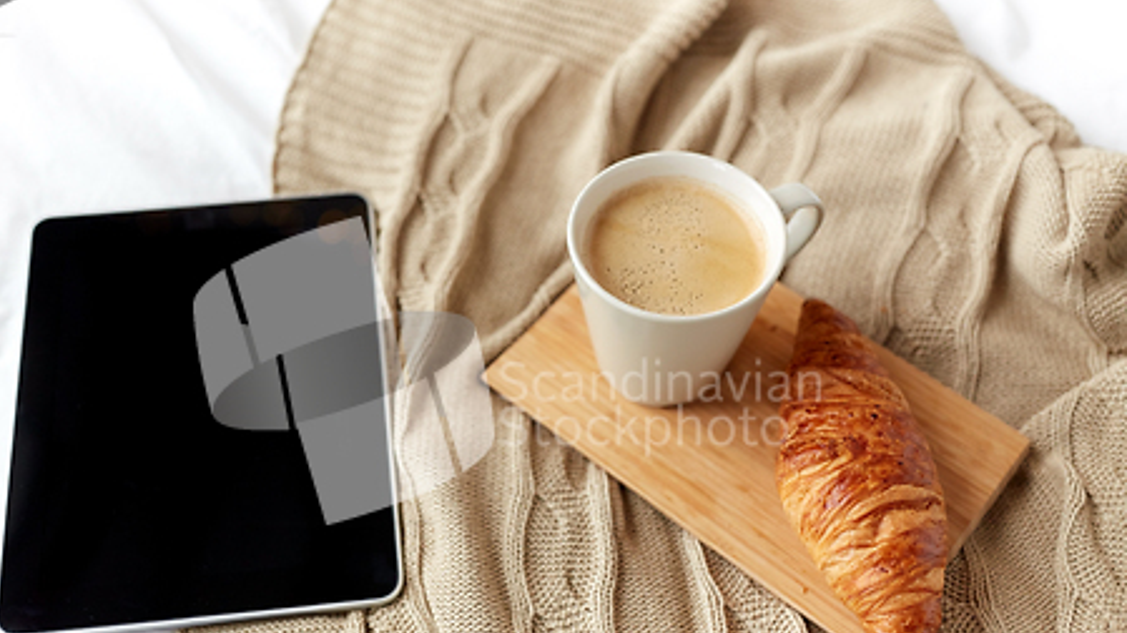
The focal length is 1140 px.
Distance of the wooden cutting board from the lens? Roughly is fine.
508 mm

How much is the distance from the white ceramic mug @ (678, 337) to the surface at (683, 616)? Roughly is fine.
124 mm

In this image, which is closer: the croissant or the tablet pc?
The croissant

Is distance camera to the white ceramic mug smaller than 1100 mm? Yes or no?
Yes

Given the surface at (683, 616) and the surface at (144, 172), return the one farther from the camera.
The surface at (144, 172)

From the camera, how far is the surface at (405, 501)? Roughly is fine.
513 mm

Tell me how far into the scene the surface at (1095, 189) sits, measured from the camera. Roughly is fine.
522 mm

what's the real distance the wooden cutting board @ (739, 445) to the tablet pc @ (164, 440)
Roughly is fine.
261 mm

